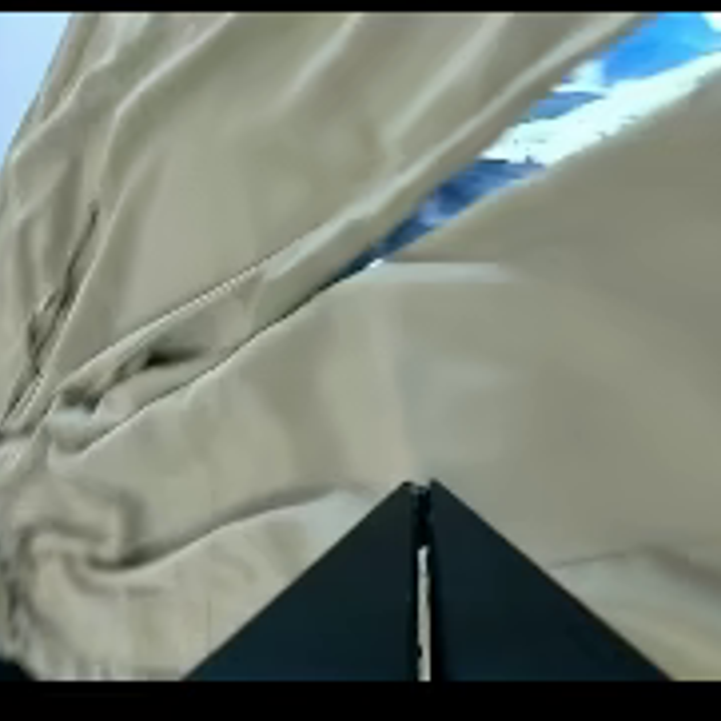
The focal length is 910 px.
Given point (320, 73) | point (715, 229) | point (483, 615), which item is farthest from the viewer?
point (320, 73)

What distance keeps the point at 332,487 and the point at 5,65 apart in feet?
1.45

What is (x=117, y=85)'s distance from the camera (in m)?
0.56

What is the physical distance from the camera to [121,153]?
0.57 m

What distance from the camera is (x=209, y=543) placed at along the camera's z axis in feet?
1.80

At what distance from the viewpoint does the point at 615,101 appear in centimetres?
32.7

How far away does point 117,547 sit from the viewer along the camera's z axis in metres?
0.65

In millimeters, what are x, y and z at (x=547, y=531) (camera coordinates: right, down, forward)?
(72, 66, 353)

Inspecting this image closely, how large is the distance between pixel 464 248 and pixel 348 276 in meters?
0.07

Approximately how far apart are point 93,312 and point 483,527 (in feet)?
1.74

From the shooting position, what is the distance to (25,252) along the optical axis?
672 mm

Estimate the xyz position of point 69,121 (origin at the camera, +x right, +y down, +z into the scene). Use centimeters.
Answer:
(-19.3, -15.9, 60.5)

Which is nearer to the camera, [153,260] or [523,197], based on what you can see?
[523,197]

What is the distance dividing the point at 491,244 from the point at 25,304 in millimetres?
447

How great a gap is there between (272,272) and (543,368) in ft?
0.56

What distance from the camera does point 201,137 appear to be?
512 millimetres

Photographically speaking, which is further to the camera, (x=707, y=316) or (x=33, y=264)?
(x=33, y=264)

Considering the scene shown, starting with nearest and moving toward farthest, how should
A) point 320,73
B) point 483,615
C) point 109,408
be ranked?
1. point 483,615
2. point 320,73
3. point 109,408

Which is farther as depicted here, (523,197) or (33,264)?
(33,264)

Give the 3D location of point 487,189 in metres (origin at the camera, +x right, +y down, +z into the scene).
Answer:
(0.050, -0.068, 0.368)

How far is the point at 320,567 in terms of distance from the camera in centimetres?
12.4

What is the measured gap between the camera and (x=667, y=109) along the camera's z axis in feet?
1.02

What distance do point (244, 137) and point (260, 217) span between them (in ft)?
0.14
